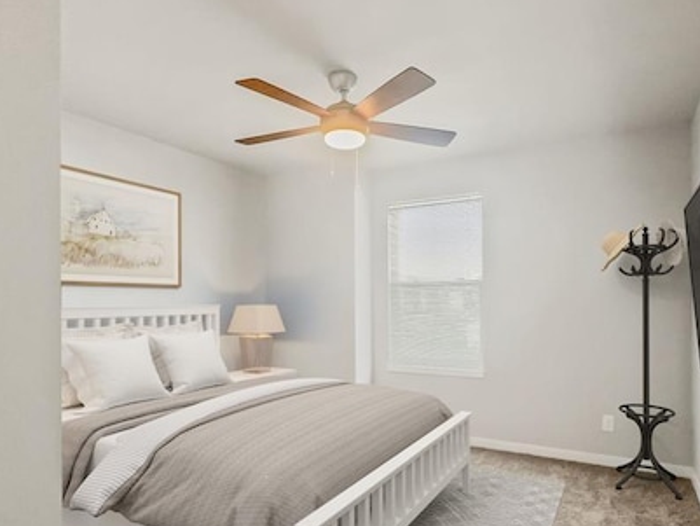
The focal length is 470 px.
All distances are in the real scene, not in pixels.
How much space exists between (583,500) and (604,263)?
1654 millimetres

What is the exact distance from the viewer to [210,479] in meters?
1.72

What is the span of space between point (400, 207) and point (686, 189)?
2259mm

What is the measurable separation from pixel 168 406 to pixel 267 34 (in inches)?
77.3

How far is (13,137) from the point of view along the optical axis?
75 cm

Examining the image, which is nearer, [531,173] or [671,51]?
[671,51]

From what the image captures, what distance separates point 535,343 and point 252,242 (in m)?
2.88

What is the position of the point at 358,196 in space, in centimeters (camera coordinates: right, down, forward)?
(11, -60, 443)

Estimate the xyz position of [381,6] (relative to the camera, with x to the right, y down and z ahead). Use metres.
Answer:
(0.15, -1.08, 2.06)

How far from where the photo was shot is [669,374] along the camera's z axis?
3.06m

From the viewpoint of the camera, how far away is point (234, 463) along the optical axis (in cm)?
175

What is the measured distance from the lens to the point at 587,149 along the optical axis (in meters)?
3.48

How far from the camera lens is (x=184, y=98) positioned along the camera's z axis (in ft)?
10.2

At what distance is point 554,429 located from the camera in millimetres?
3465

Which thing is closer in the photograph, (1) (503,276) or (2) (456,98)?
(2) (456,98)

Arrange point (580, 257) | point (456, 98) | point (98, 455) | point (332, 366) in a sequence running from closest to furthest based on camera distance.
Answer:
point (98, 455) < point (456, 98) < point (580, 257) < point (332, 366)

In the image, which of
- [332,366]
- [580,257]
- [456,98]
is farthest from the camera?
[332,366]

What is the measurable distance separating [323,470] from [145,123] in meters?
2.89

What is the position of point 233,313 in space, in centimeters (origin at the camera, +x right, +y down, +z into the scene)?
(-108, 50, 453)

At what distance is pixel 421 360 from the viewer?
4.22 meters

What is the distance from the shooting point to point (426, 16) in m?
2.12

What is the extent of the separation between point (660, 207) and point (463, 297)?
1.65m

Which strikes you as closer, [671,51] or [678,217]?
[671,51]
